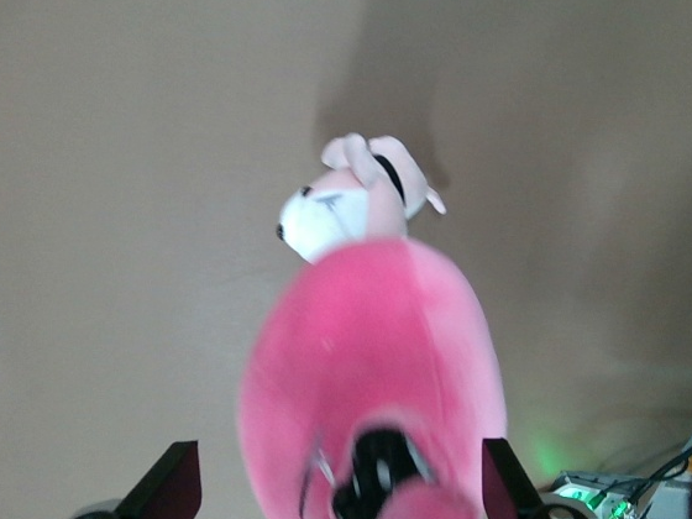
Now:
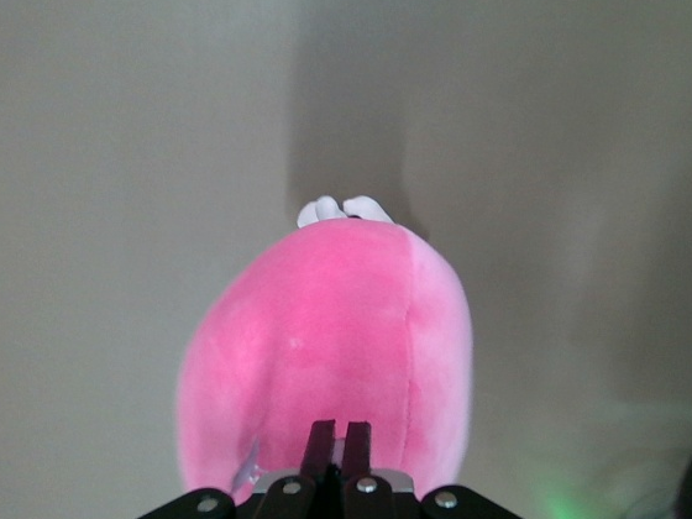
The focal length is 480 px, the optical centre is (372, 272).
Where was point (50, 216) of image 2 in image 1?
[81, 131]
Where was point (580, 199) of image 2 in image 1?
[606, 158]
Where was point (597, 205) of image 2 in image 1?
[622, 166]
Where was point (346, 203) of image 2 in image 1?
[373, 142]
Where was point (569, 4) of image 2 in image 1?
out of view
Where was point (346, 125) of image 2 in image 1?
[379, 61]
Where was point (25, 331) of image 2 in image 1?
[54, 241]
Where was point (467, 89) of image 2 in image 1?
[506, 33]
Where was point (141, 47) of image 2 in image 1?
out of view
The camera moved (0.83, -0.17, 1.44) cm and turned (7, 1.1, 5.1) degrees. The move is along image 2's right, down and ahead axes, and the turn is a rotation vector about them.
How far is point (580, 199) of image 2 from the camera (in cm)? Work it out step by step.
Match in image 1: (606, 158)
Lens distortion: small
With the camera's turn undone = (606, 158) rotated by (-7, -1.1, -5.1) degrees = (581, 200)
Parallax in x = 581 - 580 = 1 px, too small to triangulate
Estimated depth ≈ 55.3 cm
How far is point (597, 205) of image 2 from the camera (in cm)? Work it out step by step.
Match in image 1: (622, 166)
Lens distortion: small
With the camera's turn undone = (622, 166) rotated by (-7, -1.1, -5.1) degrees = (598, 206)
Parallax in x = 598 - 597 = 1 px, too small to triangulate
Estimated depth ≈ 55.9 cm
